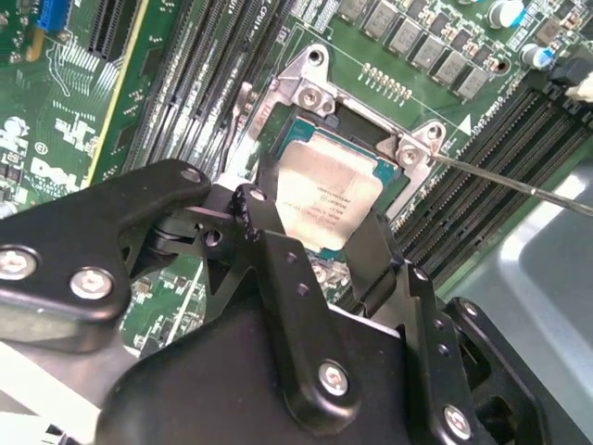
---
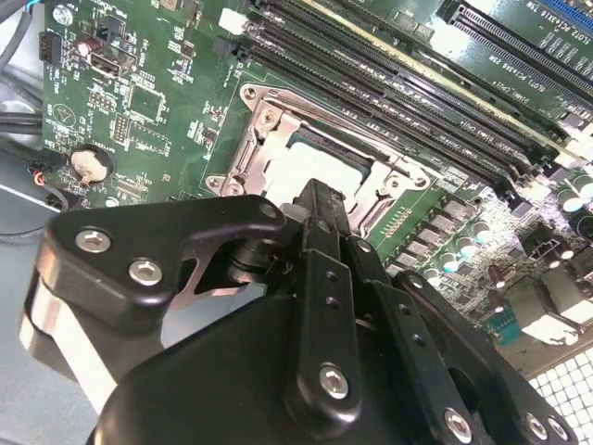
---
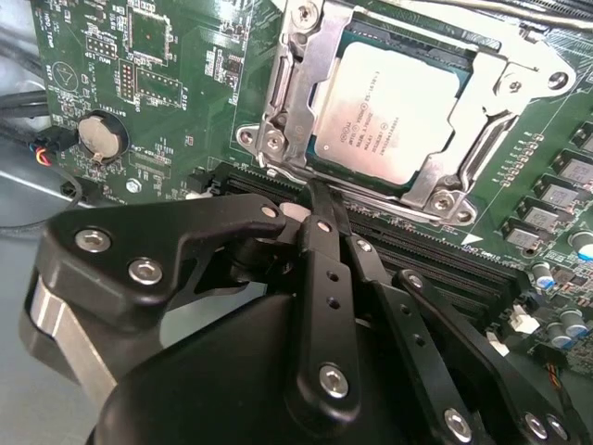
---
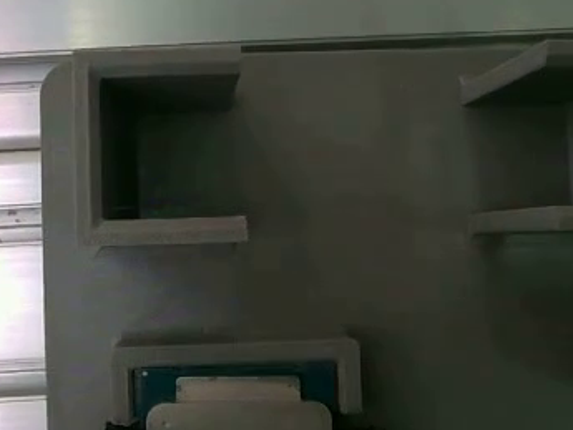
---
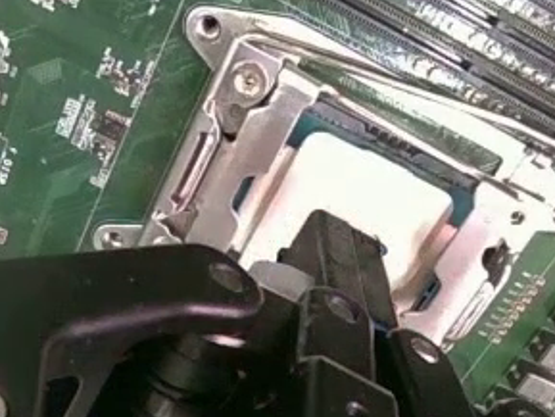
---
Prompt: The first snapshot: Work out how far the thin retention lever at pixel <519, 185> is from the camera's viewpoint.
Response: 10.8 cm

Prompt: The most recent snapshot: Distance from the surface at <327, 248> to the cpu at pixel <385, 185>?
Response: 3.4 cm

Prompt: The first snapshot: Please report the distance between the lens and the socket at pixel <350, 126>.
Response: 14.8 cm

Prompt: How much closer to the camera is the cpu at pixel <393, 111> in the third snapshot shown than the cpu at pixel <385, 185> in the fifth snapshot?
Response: 4.9 cm

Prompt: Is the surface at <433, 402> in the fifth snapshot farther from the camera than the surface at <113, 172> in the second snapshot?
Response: no

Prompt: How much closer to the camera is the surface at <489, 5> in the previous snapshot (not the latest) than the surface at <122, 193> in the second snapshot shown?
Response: 3.7 cm

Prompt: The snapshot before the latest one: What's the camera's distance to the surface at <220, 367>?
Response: 15.0 cm

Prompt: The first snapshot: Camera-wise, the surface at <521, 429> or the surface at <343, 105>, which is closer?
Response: the surface at <521, 429>

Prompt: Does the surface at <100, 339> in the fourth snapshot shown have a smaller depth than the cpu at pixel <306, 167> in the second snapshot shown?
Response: yes

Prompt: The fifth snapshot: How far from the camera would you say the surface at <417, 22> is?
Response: 16.7 cm

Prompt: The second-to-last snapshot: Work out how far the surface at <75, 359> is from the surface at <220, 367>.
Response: 3.8 cm

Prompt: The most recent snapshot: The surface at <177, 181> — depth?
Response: 17.8 cm

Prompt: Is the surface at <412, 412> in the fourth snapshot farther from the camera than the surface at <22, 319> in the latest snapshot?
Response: yes

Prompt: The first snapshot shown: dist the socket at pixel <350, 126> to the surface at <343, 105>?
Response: 0.9 cm

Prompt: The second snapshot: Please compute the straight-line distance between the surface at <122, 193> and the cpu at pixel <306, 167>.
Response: 11.7 cm

